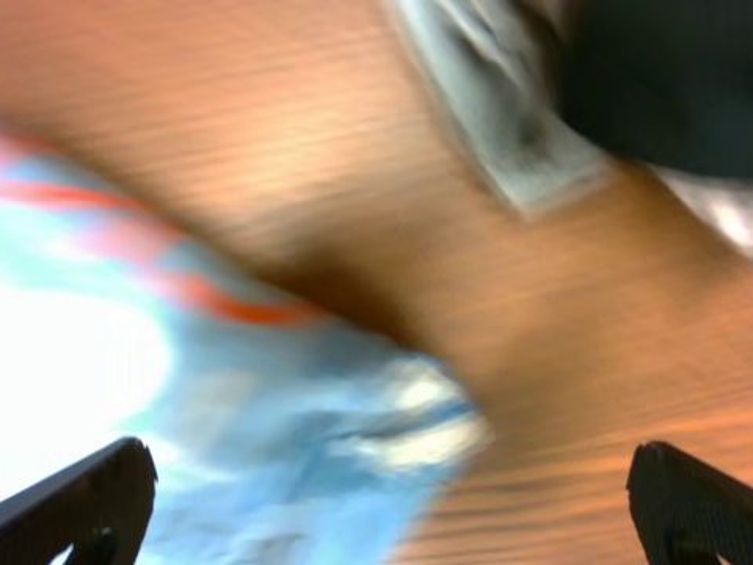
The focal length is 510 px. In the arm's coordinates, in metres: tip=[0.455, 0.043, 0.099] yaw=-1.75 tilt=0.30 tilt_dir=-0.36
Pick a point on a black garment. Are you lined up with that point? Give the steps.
Black garment: pixel (731, 88)
Going straight down, the gripper lands at: (377, 338)
Offset right in the picture ≈ 0.063 m
Offset up in the picture ≈ 0.070 m
Picture right, in the arm's axes = (cos(yaw), sin(yaw)) = (cos(-1.75), sin(-1.75)) = (-0.178, -0.984)
Picture up, in the arm's axes = (-sin(yaw), cos(yaw)) = (0.984, -0.178)
Move = offset right × picture right + offset up × picture up = 0.063 × (-0.178, -0.984) + 0.070 × (0.984, -0.178) = (0.058, -0.074) m
Goal = tip + move = (0.455, 0.043) + (0.058, -0.074) = (0.513, -0.031) m
Length of the move = √(0.058² + (-0.074)²) = 0.094 m
Lined up (within 0.02 m)? 0.094 ≥ 0.02, so no
